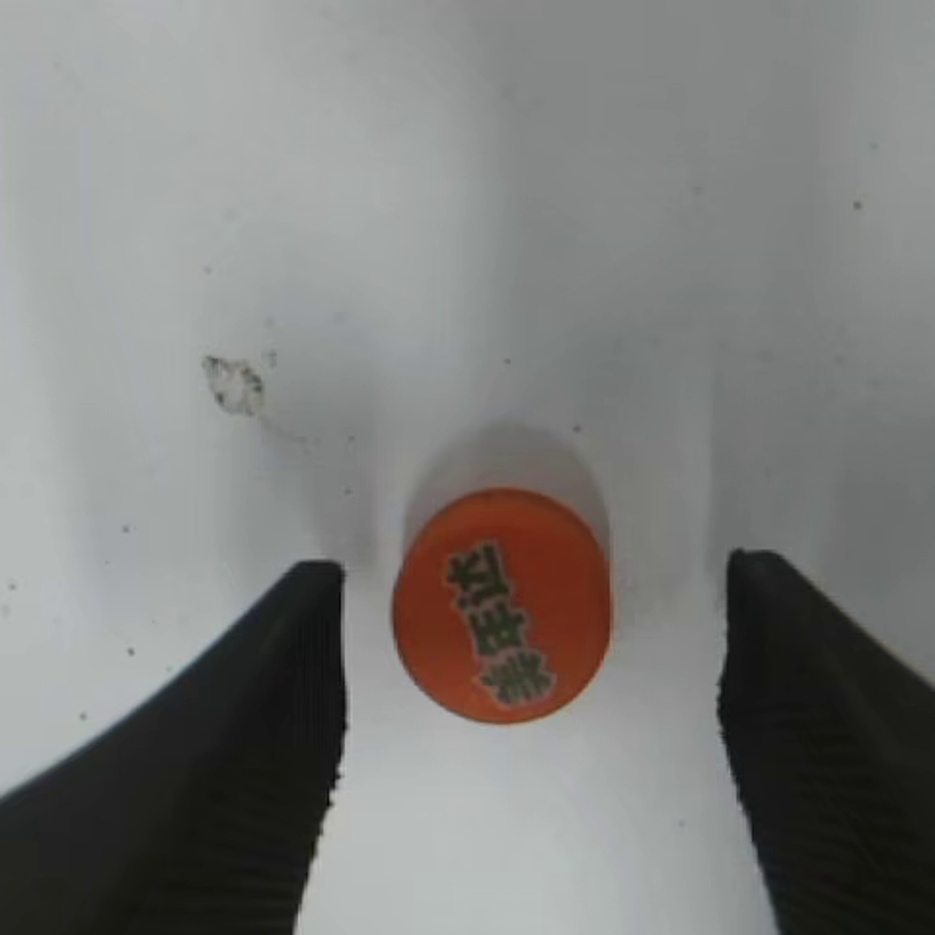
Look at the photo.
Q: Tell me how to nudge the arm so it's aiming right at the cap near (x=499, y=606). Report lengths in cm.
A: Left: 0.5 cm, then up: 0.6 cm
